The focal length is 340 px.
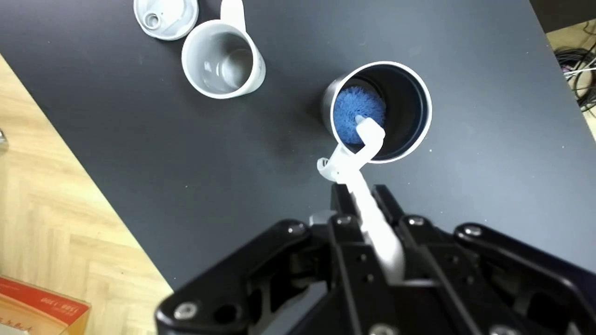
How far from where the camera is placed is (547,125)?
50.2 cm

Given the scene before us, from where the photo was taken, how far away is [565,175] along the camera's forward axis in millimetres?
516

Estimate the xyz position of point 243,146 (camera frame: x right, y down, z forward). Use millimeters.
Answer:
(-88, -36, 529)

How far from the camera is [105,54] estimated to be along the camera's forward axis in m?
0.512

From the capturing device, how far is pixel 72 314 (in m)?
1.386

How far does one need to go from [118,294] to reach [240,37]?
1.405 meters

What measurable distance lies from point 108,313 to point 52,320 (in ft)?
0.639

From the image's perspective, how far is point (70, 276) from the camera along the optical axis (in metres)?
1.426

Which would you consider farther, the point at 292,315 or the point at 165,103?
the point at 292,315

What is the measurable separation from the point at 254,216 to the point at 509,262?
47.0 cm

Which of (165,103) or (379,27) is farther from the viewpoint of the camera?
(165,103)

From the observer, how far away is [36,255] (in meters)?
1.411

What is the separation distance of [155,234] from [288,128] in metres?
0.285

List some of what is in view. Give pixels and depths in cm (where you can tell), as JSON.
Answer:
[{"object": "twisted white handle", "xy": [372, 139]}, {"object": "white mug", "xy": [223, 60], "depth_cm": 49.4}, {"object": "clear lid", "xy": [167, 17]}]

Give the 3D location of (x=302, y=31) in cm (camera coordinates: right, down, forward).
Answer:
(0.4, -19.8, 49.0)

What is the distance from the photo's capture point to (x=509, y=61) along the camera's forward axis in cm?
48.6

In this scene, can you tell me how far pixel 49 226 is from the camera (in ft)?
4.526

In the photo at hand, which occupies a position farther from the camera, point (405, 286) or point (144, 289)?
point (144, 289)
